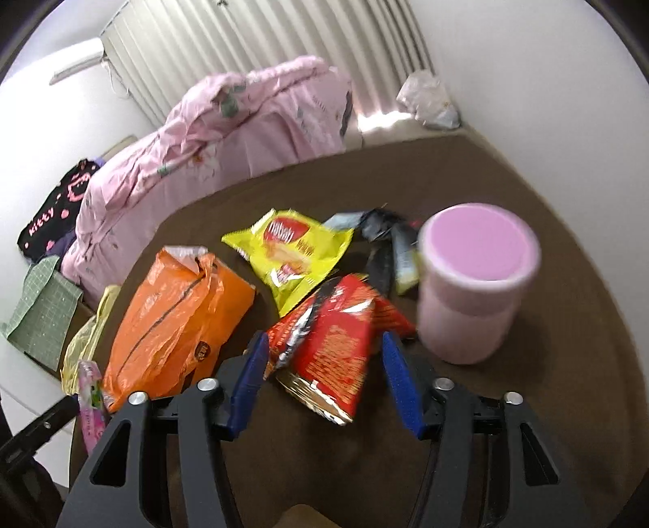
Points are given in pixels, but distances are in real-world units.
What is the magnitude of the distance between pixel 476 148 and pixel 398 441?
33.9 cm

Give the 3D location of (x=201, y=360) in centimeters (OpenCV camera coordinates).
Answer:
(-7.3, 5.2, 12.9)

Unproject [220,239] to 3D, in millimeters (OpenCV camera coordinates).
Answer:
(-122, -39, 271)

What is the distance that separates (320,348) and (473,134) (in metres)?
1.58

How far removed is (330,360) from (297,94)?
61.6 centimetres

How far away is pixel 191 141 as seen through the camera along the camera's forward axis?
0.40 meters

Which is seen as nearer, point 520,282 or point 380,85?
point 520,282

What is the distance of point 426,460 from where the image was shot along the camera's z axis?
8.5 cm

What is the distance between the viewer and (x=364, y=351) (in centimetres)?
10.9

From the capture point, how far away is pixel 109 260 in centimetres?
76.4

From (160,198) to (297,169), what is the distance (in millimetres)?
414

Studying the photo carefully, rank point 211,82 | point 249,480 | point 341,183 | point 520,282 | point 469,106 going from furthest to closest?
point 469,106
point 211,82
point 341,183
point 249,480
point 520,282

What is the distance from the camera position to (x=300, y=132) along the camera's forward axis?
0.44 m

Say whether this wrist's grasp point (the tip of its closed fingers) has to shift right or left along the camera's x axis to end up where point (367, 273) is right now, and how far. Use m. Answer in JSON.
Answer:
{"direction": "right", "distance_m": 0.027}

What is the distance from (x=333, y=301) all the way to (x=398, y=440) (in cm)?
7.9

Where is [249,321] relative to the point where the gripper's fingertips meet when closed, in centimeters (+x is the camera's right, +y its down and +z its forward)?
(-5.7, -0.1, 4.6)

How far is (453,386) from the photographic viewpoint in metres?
0.07

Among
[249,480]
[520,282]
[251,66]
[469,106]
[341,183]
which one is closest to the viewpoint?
[520,282]

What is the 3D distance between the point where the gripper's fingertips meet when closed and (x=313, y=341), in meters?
0.01

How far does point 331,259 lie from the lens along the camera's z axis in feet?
0.56

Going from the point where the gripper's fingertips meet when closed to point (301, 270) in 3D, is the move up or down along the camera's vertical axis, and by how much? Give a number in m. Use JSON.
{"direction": "up", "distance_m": 0.038}

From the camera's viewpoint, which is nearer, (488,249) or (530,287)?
(488,249)

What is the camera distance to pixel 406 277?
0.15 metres

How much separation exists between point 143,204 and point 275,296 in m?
0.61

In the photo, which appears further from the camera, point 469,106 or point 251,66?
point 251,66

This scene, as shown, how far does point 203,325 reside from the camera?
0.14 meters

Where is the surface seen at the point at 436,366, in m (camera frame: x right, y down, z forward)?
(0.058, 0.049, 0.117)
